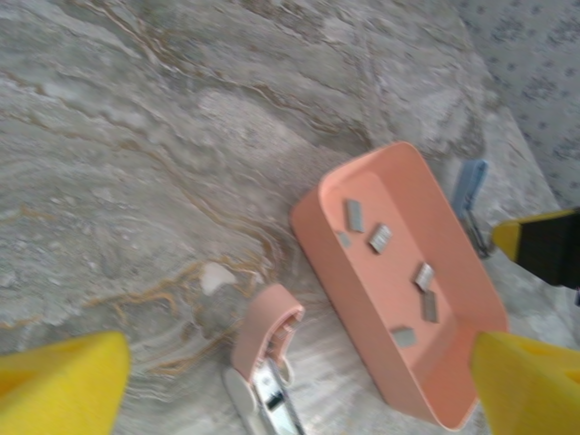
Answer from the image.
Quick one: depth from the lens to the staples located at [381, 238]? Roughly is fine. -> 0.29 metres
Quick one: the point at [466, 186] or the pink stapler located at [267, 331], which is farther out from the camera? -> the point at [466, 186]
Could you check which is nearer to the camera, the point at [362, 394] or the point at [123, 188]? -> the point at [123, 188]
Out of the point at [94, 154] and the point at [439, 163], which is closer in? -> the point at [94, 154]
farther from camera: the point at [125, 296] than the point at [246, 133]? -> no
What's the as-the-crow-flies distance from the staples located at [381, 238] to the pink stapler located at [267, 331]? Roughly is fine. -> 0.17 metres
